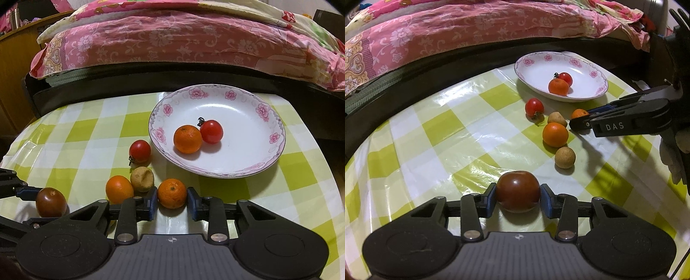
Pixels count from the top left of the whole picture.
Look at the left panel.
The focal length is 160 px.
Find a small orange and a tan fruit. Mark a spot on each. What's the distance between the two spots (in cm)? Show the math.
Small orange: at (172, 192), depth ≈ 13.8 cm
Tan fruit: at (142, 176), depth ≈ 16.9 cm
Gap across the image ≈ 3.4 cm
Depth gap = 16.9 - 13.8 = 3.1 cm
Total distance = sqrt(gap across the image^2 + depth gap^2) = sqrt(3.4^2 + 3.1^2) = 4.6 cm
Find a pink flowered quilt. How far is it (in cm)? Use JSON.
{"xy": [172, 38], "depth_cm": 23.8}
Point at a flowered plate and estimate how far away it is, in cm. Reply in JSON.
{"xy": [272, 159], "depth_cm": 15.1}
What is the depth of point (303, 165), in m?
0.172
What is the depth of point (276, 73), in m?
0.250
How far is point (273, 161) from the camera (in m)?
0.145
